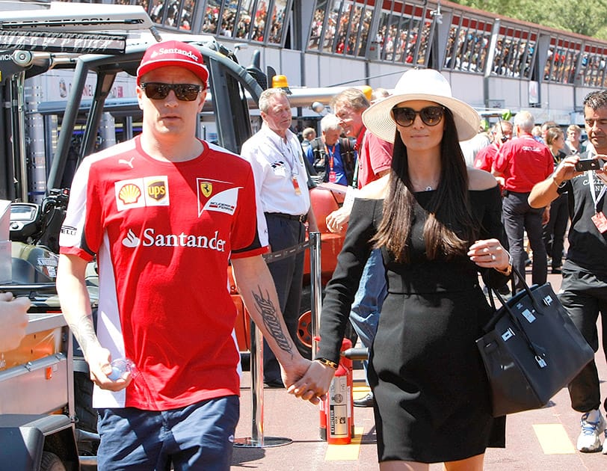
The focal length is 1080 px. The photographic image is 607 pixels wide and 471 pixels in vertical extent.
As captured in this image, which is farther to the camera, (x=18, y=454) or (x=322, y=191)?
(x=322, y=191)

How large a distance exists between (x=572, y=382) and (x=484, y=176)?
2780 mm

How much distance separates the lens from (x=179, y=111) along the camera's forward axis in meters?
3.49

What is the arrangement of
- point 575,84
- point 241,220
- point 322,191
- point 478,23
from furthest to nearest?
point 575,84, point 478,23, point 322,191, point 241,220

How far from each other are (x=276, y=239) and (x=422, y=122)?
4172mm

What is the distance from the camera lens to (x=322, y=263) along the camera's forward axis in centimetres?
951

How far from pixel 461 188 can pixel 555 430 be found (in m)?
3.63

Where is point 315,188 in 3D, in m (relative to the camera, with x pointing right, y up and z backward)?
(0.10, 0.41, -9.55)

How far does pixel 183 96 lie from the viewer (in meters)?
3.51

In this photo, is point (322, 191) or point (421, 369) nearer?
point (421, 369)

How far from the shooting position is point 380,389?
3.90 metres

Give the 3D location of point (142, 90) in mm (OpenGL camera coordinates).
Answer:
(-530, 476, -3543)

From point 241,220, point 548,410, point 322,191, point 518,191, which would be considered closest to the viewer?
point 241,220

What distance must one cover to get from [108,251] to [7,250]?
1.42 m

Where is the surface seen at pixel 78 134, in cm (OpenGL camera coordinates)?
(-274, 123, -1312)

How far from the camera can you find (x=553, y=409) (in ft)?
25.3

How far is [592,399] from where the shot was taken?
6.43 metres

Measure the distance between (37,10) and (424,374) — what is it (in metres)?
5.06

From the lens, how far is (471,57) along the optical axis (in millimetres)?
54875

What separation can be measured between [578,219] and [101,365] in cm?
377

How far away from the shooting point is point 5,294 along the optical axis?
10.2ft

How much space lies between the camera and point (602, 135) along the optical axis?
6.02m

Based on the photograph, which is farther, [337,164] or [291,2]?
[291,2]
